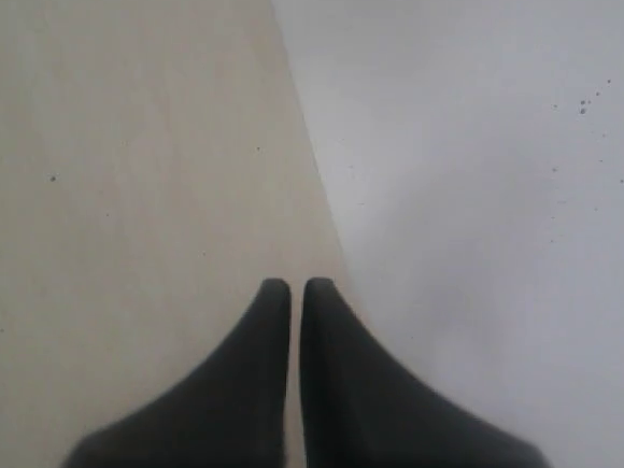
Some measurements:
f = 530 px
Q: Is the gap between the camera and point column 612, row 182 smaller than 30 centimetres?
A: No.
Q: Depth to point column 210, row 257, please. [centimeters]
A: Depth: 41.1 centimetres.
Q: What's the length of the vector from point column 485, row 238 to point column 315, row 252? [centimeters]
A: ~22.0 centimetres
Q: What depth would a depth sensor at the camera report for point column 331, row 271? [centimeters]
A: Looks like 67.6 centimetres.
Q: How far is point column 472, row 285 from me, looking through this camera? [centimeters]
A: 70.5 centimetres or so.
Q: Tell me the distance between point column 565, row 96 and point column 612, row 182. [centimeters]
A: Best guess: 11.3 centimetres.
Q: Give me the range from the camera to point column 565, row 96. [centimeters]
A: Looks like 58.8 centimetres.
